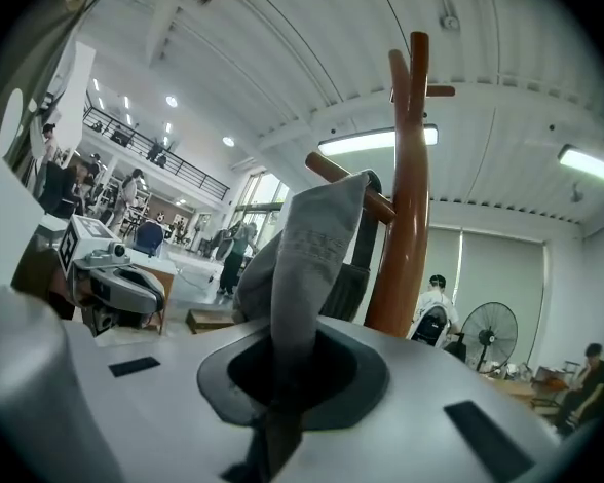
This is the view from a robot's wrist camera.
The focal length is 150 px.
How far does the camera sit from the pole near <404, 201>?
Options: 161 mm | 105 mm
105 mm
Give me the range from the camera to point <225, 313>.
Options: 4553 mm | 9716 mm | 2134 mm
2134 mm
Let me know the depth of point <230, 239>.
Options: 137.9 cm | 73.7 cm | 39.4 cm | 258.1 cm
258.1 cm
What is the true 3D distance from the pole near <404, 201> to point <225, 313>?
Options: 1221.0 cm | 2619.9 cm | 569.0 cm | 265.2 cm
265.2 cm
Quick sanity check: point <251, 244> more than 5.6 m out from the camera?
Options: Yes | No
No
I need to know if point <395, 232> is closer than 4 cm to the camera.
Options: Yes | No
No
